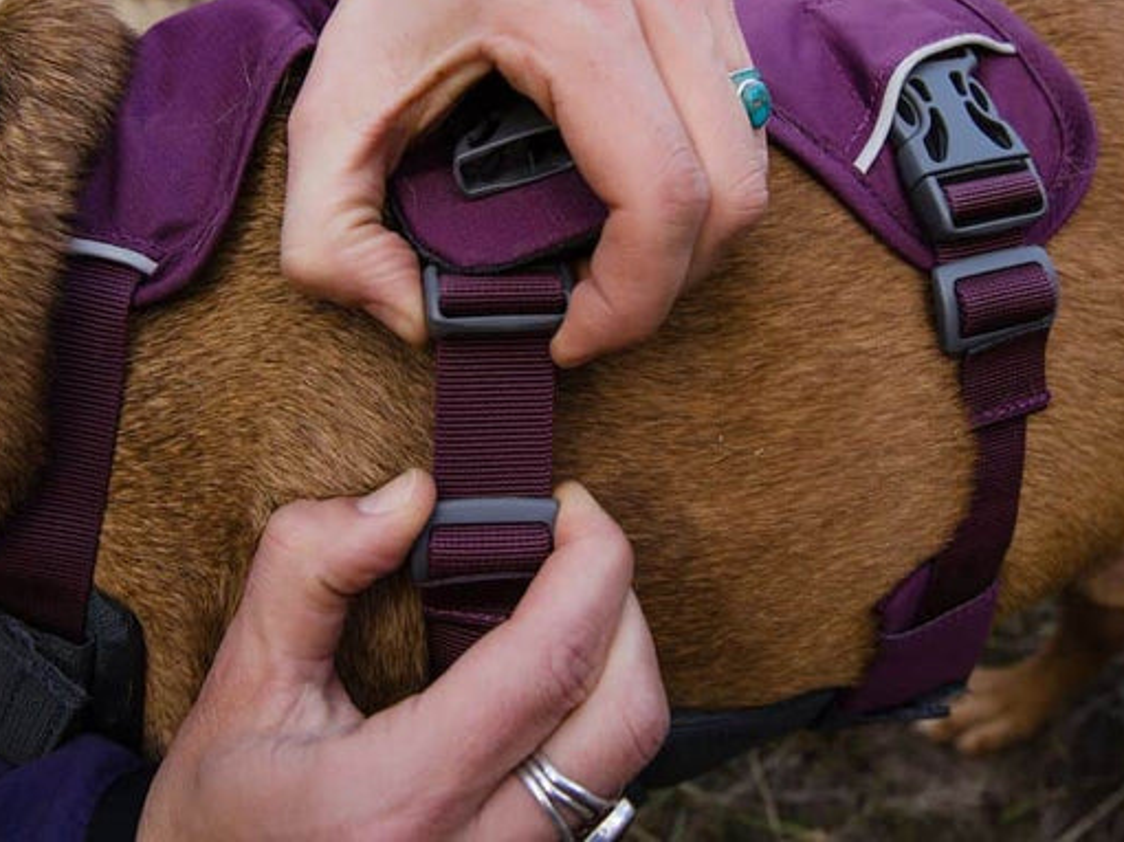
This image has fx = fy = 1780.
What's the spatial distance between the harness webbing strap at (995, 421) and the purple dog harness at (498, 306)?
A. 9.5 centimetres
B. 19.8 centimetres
B
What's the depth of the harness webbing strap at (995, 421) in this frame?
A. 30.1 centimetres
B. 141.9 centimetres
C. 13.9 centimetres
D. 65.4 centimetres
D
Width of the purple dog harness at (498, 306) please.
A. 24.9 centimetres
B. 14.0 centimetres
A
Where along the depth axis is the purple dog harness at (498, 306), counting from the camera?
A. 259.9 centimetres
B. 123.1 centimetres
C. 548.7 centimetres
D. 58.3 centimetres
D
